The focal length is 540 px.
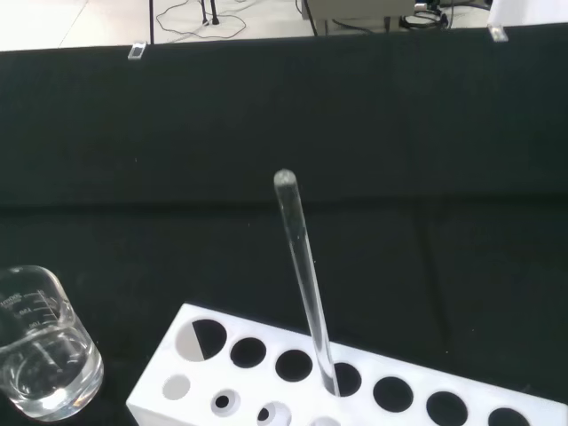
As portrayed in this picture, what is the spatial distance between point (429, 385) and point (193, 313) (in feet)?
0.483

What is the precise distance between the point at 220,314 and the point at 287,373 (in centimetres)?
5.7

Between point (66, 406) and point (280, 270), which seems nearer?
point (66, 406)

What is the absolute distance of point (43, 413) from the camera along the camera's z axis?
378mm

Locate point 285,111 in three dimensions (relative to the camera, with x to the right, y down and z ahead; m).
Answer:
(-0.002, -0.122, 0.645)

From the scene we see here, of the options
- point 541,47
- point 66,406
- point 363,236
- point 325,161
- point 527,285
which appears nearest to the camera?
point 66,406

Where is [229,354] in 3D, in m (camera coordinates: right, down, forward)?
(-0.034, 0.083, 0.319)

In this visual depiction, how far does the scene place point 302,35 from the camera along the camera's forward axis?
230.4 cm

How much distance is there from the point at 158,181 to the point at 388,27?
1914 mm

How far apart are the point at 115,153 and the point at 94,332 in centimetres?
23.4

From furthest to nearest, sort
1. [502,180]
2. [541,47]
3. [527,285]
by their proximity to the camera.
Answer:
1. [541,47]
2. [502,180]
3. [527,285]

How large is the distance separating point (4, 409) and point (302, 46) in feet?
1.852

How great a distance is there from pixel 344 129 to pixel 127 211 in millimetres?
254

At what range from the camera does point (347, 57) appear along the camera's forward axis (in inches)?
28.54

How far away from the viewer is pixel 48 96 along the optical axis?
2.292ft

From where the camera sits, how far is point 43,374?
35.7cm

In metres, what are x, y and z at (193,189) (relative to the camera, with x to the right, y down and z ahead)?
(-0.096, -0.025, 0.557)

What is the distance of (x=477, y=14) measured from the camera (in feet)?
7.662

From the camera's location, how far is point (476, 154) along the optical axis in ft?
1.866

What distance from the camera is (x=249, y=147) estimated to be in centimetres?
60.0

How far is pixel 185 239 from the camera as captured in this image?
1.664 feet

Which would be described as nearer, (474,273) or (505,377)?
(505,377)

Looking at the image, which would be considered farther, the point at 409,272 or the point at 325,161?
the point at 325,161
